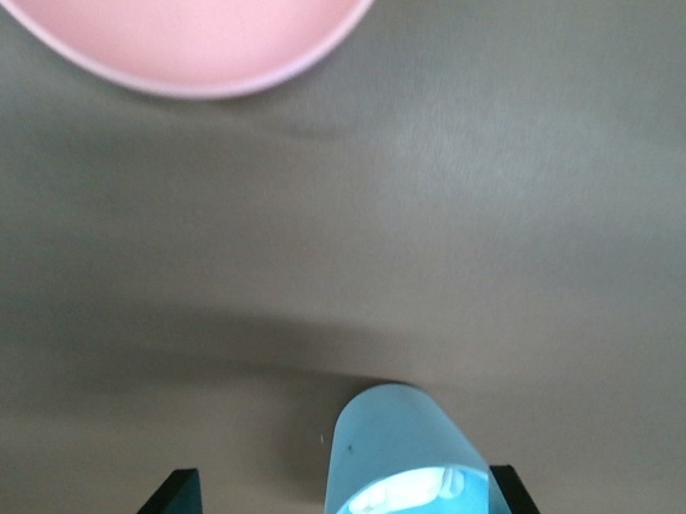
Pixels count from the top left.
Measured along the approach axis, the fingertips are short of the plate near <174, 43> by 2.8 cm.
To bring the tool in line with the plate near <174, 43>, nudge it left.
